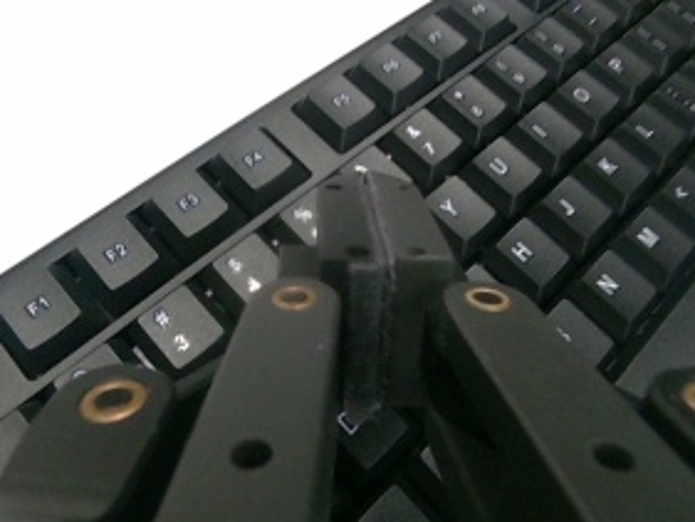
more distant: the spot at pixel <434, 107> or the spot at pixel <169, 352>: the spot at pixel <434, 107>
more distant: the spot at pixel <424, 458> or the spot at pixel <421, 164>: the spot at pixel <421, 164>
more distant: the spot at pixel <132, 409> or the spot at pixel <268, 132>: the spot at pixel <268, 132>
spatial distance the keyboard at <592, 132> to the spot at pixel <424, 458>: 99 millimeters
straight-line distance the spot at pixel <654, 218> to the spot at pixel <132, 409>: 129 millimeters
